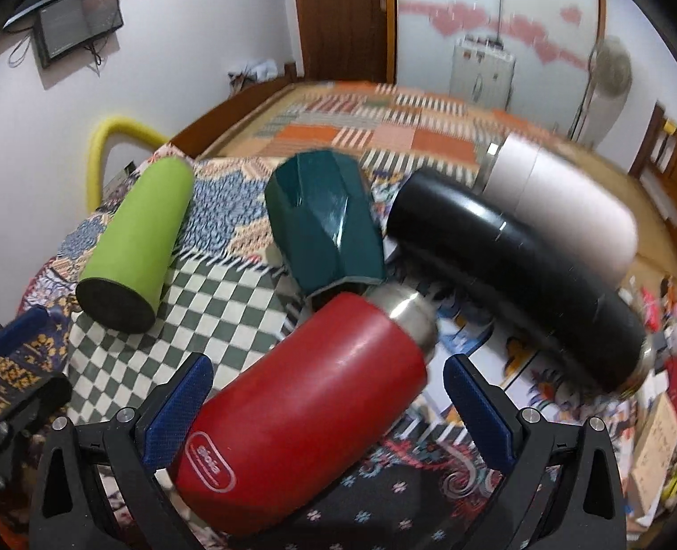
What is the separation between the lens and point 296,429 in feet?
0.27

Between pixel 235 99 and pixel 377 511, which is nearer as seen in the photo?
pixel 377 511

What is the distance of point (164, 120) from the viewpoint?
3.422 ft

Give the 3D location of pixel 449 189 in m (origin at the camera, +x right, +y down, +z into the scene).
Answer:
(0.063, -0.049, 0.143)

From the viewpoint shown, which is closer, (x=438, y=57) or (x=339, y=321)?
(x=339, y=321)

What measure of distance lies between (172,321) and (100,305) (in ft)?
0.18

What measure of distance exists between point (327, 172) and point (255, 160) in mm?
195

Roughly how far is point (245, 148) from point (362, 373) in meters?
0.77

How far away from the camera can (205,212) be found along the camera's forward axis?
245 mm

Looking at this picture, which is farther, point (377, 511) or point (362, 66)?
point (362, 66)

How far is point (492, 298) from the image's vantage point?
0.462 ft

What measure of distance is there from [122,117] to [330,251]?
4.398 feet

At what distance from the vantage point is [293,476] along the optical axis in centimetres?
7.7

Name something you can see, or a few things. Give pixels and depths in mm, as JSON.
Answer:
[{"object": "toppled red bottle", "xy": [309, 413], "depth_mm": 84}]

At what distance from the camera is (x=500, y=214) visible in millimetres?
130

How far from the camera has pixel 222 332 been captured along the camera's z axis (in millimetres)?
163

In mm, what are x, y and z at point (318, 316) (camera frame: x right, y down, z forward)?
(-8, 17, 111)

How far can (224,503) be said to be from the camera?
0.217 ft
